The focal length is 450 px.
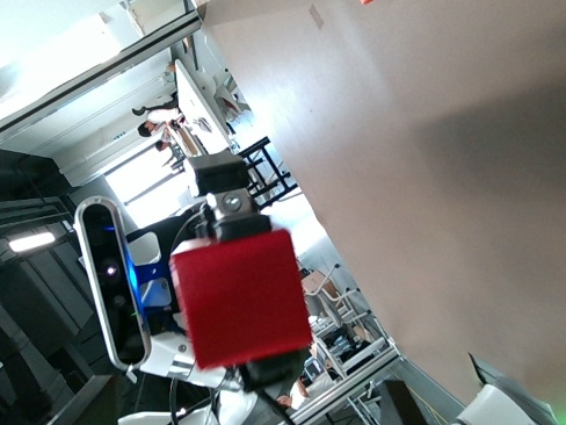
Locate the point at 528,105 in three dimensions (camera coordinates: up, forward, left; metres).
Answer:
(0.086, 0.359, -0.196)

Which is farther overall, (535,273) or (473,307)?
(473,307)

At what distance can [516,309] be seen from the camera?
55.1 centimetres

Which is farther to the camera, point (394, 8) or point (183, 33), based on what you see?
point (183, 33)

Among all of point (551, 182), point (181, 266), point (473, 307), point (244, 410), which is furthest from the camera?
point (473, 307)

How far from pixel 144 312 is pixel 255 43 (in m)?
0.68

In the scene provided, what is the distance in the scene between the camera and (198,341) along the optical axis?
0.856 feet

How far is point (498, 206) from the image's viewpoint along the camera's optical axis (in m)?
0.47

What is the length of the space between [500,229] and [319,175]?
1.850 feet

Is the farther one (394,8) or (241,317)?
(394,8)

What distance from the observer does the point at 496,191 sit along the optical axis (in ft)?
1.49

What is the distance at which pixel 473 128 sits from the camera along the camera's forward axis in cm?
43.7

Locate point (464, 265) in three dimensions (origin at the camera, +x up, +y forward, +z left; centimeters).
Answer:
(-7.3, 61.6, -25.0)

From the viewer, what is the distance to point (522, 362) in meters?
0.62

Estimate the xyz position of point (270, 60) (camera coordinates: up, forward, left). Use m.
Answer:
(0.292, 0.875, 0.024)

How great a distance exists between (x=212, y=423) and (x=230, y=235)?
0.38 metres

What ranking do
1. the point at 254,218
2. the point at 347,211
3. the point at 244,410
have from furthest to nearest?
1. the point at 347,211
2. the point at 244,410
3. the point at 254,218

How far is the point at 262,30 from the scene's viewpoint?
819 millimetres

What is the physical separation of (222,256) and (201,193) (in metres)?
0.09

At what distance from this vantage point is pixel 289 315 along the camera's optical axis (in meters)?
0.27

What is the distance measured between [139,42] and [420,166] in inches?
35.93

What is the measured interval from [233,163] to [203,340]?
0.461ft

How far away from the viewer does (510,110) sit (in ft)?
1.25
